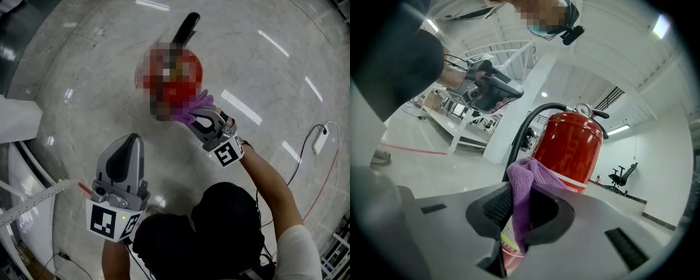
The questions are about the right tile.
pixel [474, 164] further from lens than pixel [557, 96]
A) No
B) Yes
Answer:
A)
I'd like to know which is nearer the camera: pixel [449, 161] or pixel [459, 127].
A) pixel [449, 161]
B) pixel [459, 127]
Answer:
A)
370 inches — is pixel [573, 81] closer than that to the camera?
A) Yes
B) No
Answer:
A)
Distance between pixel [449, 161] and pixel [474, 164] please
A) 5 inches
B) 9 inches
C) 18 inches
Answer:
B)
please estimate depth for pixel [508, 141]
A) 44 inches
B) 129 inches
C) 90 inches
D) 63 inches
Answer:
A)
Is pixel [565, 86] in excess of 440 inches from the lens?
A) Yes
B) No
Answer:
B)
